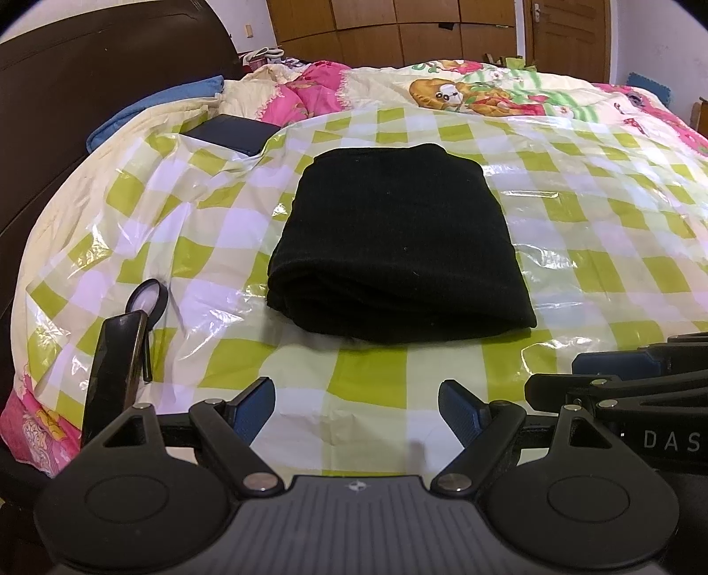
- Depth-wise, which is further back, the spot at pixel <496, 113> or the black pants located at <398, 248>?
- The spot at pixel <496, 113>.
- Need to know if the spot at pixel <225, 343> is further from the camera than the dark flat box located at <230, 133>. Return a boolean.
- False
- How far back from the blue cloth located at <171, 92> is the cartoon-print quilt located at <465, 95> along the optical axis? Roughly is fine.
- 5 in.
- Report the depth value at the green-and-white checked plastic sheet located at <213, 230>. Roughly is fine.
- 14 in.
